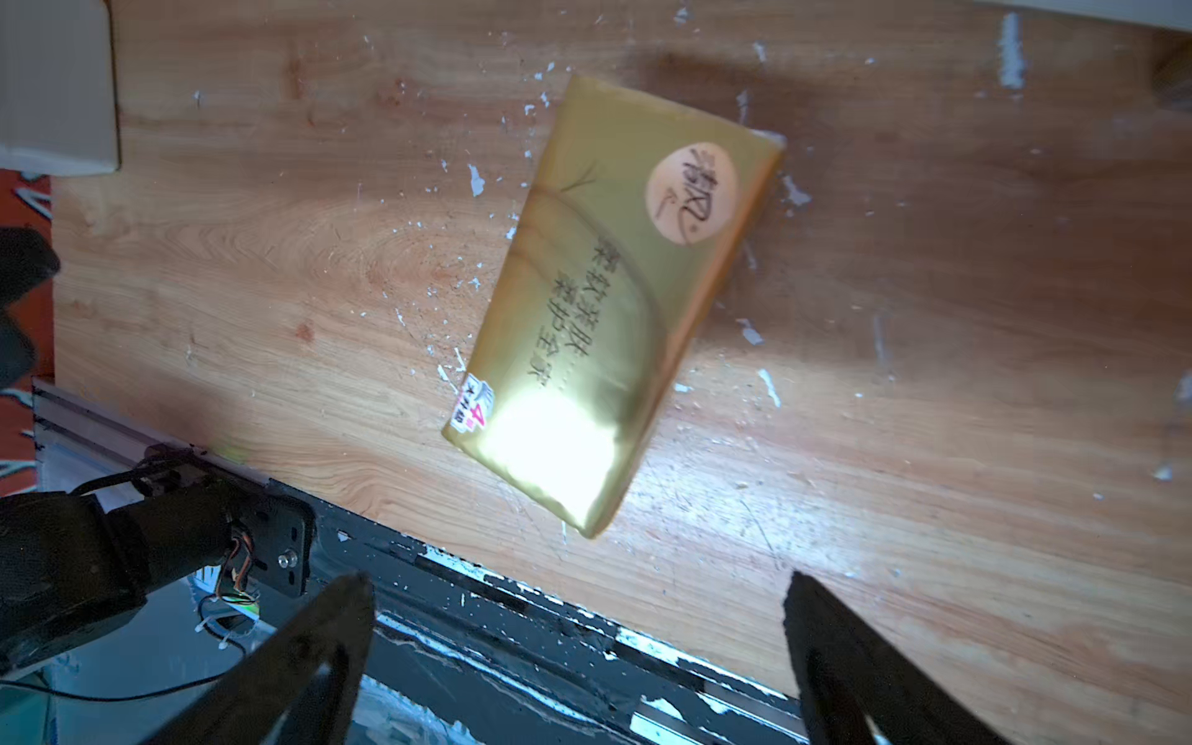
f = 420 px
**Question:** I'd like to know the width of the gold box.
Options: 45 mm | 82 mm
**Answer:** 82 mm

